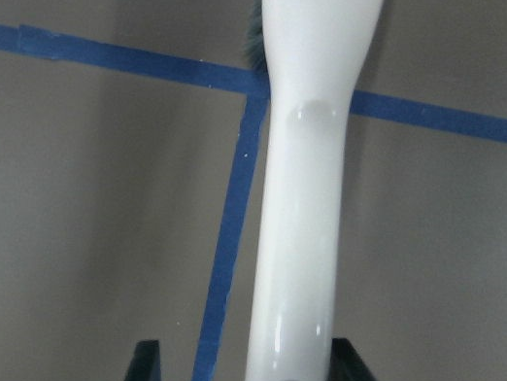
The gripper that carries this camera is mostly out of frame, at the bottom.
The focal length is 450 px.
**For a student exercise: find the displacement, in the gripper frame, from the fingertips to the brush. Give it in cm. Positive means right and down and forward.**
[2.1, -11.6, -1.6]

